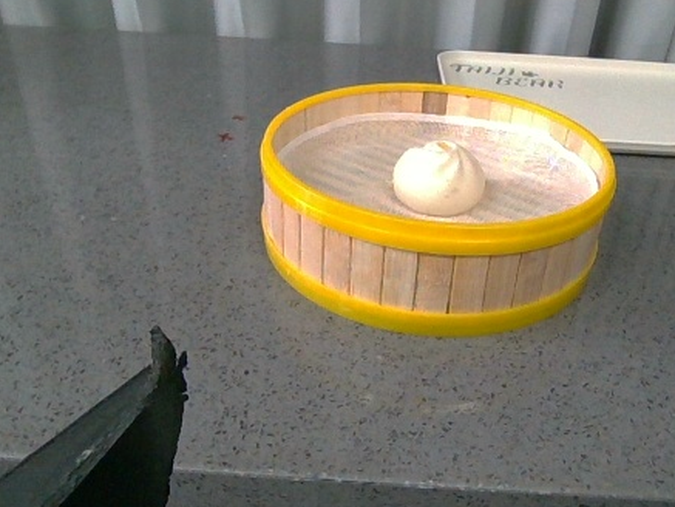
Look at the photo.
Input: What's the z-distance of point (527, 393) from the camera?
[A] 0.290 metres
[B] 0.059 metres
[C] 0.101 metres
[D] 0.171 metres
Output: [A]
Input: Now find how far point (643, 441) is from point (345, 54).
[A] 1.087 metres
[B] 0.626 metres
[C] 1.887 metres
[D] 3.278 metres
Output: [B]
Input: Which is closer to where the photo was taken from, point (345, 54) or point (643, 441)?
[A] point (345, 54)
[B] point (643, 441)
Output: [B]
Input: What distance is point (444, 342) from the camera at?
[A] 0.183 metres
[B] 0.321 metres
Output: [B]
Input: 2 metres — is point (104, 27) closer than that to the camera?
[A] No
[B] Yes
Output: [B]
